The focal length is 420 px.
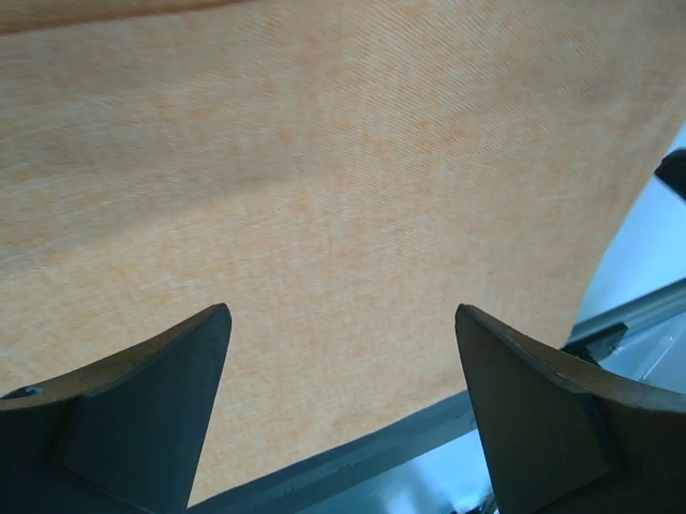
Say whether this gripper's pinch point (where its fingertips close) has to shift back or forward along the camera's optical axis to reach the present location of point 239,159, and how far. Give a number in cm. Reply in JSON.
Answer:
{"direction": "forward", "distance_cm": 4.1}

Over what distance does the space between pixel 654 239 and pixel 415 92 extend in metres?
0.374

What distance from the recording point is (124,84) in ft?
0.481

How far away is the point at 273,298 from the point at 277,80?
0.130 m

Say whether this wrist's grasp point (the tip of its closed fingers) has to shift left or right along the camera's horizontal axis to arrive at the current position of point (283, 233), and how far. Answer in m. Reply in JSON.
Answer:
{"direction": "left", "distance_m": 0.033}

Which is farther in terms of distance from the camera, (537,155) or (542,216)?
(542,216)

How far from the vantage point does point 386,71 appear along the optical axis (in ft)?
0.625

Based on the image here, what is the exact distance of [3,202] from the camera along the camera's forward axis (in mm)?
154

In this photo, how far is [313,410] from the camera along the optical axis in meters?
0.355

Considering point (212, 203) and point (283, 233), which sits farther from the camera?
point (283, 233)

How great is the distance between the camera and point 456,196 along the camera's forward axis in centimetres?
26.7

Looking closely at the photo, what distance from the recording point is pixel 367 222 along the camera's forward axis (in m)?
0.250

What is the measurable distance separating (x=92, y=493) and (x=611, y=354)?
0.690 m

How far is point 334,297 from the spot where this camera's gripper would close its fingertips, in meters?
0.131

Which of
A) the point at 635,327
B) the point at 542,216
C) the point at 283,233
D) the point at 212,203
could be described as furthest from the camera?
the point at 635,327

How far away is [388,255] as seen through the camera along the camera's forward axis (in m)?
0.276

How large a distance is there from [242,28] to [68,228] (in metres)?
0.108

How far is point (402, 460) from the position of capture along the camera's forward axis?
535mm

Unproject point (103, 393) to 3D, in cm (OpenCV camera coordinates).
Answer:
(-4.2, 2.3, 7.3)

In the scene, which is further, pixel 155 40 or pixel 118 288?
pixel 118 288

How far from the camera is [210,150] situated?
181 millimetres

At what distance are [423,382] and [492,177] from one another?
217mm

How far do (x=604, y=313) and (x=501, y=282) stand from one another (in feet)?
0.811

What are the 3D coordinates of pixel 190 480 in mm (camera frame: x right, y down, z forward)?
(-42, 58, 112)

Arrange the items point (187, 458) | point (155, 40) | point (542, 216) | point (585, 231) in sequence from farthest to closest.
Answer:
point (585, 231), point (542, 216), point (155, 40), point (187, 458)

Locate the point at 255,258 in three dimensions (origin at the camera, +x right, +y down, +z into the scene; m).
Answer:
(-0.050, -0.003, 0.233)

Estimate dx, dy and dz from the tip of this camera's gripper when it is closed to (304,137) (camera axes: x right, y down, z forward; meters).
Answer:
(-0.018, -0.076, 0.048)
